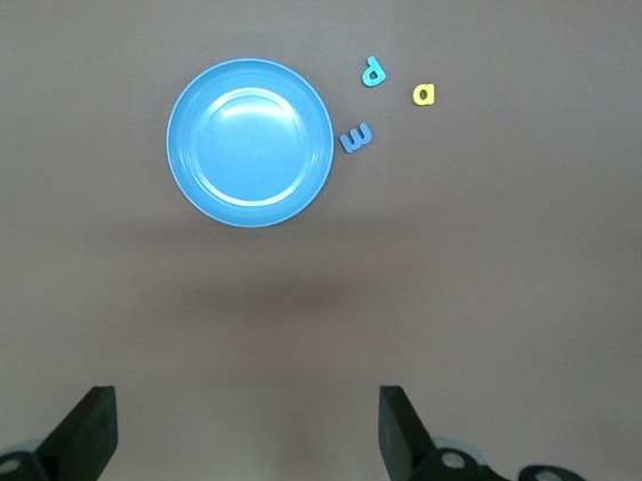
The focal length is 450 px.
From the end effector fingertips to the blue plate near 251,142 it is 0.417 m.
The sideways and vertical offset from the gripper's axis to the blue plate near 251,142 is 0.022 m to the left and 0.132 m up.
